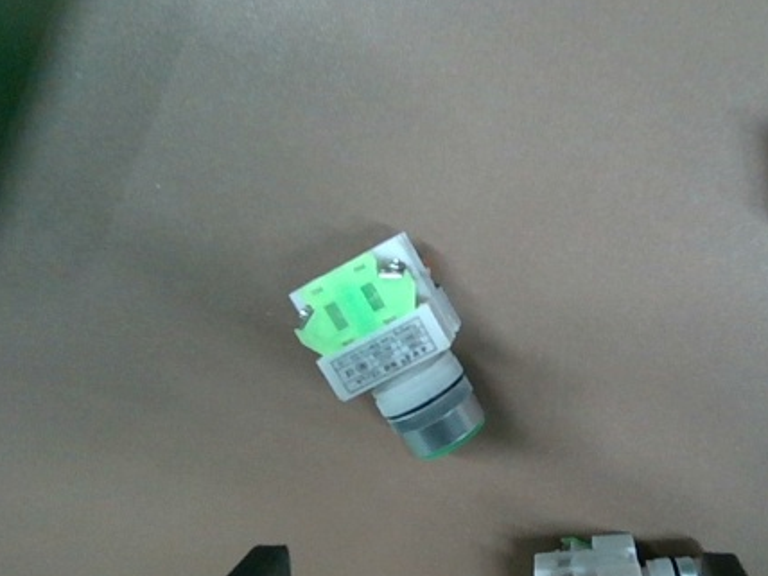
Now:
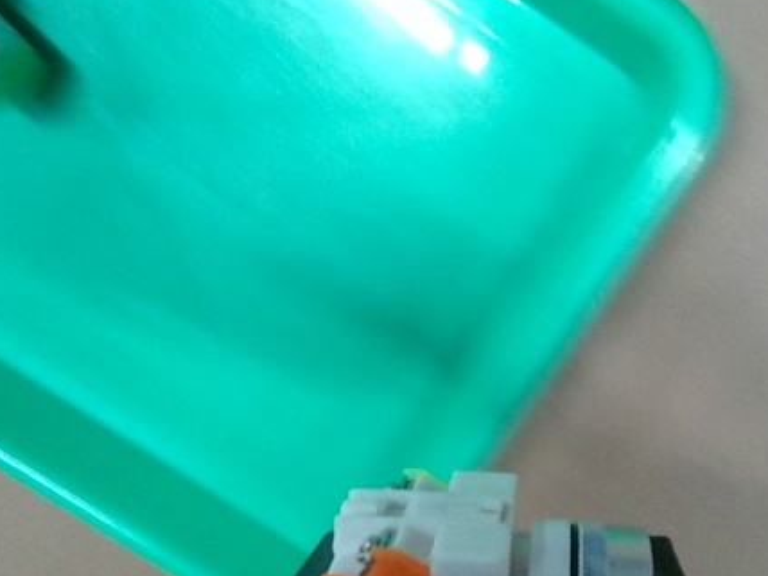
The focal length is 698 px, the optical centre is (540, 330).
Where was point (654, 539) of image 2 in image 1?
on the gripper
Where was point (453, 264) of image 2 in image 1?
out of view
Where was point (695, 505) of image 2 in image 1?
[300, 57]
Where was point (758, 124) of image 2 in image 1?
out of view
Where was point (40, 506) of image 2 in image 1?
out of view
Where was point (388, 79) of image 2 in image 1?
out of view
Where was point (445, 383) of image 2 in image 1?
out of view
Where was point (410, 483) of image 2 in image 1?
moved
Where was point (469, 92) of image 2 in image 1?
out of view
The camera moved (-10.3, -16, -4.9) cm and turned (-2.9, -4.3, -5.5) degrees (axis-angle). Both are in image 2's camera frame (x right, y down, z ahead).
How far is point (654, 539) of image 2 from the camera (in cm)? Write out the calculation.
Same point in image 1: it moves with the camera, so can't triangulate
Depth by eye ≈ 15.3 cm
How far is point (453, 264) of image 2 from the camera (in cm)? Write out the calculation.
Same point in image 1: out of view, so can't triangulate
Depth by eye ≈ 23.6 cm
